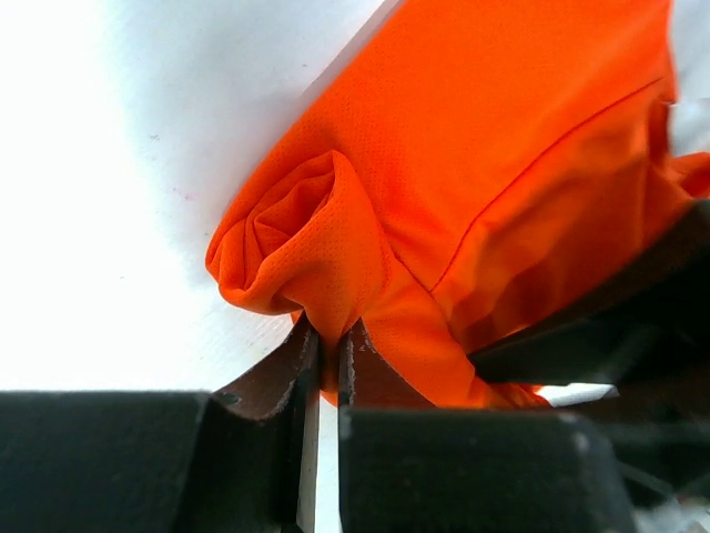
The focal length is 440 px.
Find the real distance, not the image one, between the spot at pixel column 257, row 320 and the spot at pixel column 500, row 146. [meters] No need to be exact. About 0.12 meters
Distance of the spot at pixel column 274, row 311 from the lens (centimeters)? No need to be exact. About 14 centimeters
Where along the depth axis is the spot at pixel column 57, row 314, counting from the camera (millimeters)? About 145 millimeters
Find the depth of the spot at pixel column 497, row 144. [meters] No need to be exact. About 0.17 meters
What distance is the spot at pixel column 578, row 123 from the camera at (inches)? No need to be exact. About 7 inches
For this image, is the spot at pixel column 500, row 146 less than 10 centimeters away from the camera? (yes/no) No
